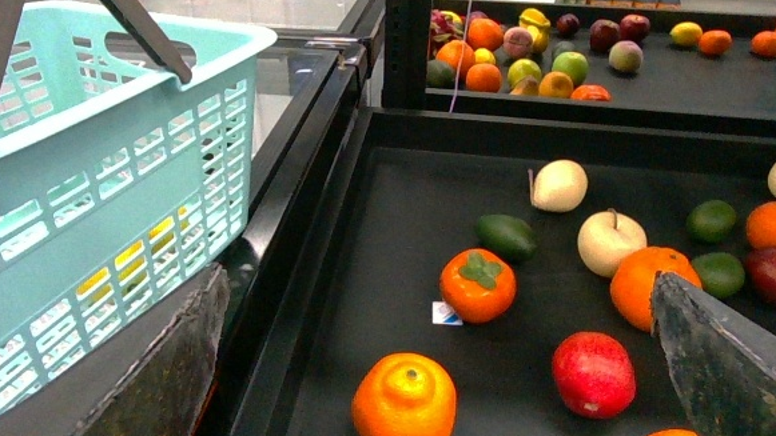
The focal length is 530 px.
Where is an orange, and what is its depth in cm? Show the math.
Location: (404, 407)
Edge pixels: (351, 410), (456, 410)
Apparent size = 456 - 351 = 105 px
Physical size ≈ 9.2 cm
Distance from the camera = focal length · physical size / apparent size = 530 · 9.2 / 105 = 46.4 cm
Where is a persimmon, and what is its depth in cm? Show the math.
Location: (477, 286)
Edge pixels: (451, 258), (505, 312)
Apparent size = √((505 - 451)² + (312 - 258)²) = 76 px
Physical size ≈ 8.6 cm
Distance from the camera = focal length · physical size / apparent size = 530 · 8.6 / 76 = 60.0 cm
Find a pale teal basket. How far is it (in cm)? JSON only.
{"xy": [99, 156], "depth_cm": 29.3}
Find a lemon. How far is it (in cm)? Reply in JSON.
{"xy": [687, 34], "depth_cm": 152.2}
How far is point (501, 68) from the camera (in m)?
1.325
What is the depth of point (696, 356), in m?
0.088
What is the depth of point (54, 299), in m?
0.299
